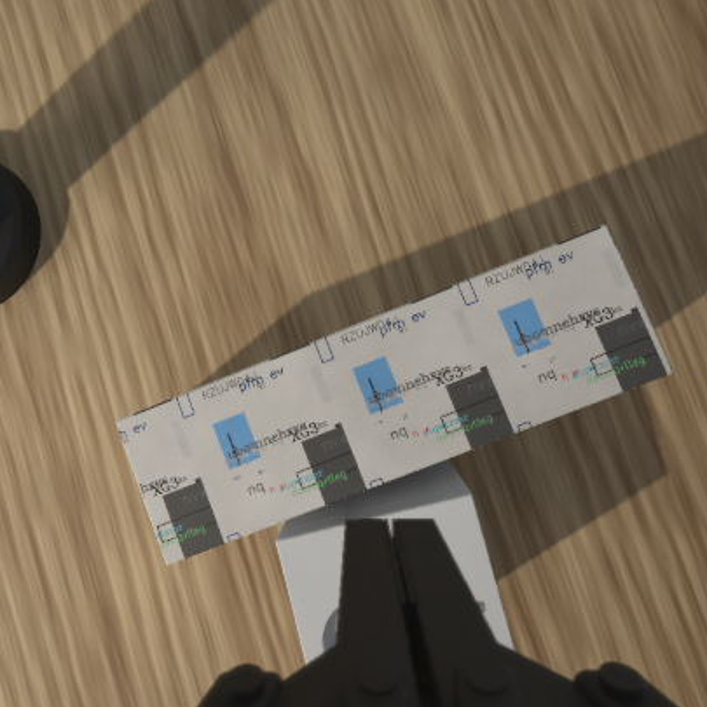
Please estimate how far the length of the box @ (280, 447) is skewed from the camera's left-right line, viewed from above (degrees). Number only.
22
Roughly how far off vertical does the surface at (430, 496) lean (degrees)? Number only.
1
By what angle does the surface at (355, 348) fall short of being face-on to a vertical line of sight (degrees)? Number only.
0
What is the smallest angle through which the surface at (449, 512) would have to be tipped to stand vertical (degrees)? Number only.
90
